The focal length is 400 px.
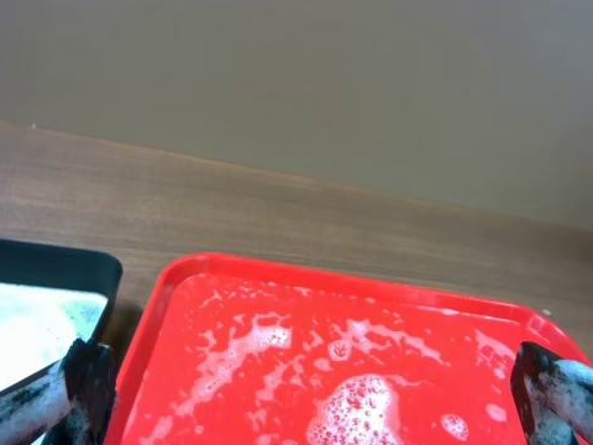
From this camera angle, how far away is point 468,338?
0.381m

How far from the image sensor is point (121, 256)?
376 millimetres

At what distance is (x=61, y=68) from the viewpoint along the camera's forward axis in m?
0.524

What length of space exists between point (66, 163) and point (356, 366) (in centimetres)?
41.5

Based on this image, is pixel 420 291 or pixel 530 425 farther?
pixel 420 291

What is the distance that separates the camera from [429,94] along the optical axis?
0.577m

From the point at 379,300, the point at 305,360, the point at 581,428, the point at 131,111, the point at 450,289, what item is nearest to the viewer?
the point at 581,428

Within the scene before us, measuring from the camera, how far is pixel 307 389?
29.2 cm

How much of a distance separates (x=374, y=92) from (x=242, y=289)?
0.358 m

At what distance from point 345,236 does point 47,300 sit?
316 mm

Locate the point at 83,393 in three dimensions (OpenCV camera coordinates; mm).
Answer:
(-44, 35, 83)

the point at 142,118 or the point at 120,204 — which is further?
the point at 142,118

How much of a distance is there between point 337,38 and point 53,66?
36.7 centimetres

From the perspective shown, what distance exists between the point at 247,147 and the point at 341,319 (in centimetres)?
32.6

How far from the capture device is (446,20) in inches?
20.66

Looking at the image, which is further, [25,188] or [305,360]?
[25,188]

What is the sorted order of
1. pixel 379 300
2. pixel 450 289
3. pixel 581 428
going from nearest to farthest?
pixel 581 428 < pixel 379 300 < pixel 450 289

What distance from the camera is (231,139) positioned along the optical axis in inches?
23.20

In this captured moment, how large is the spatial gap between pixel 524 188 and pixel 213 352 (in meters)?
0.611

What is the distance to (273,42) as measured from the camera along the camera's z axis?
0.526 meters

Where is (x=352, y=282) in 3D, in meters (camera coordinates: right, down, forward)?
(0.056, 0.059, 0.396)

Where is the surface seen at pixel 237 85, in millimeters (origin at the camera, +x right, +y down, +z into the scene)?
(-79, -186, 551)

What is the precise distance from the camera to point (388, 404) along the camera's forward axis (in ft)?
0.975
